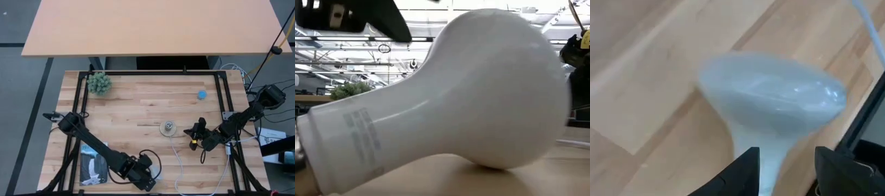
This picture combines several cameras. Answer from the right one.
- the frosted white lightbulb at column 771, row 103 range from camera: 17.8 centimetres
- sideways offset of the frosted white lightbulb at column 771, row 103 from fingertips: Left: 0.6 centimetres
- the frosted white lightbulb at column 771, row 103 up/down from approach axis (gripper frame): Up: 0.7 centimetres
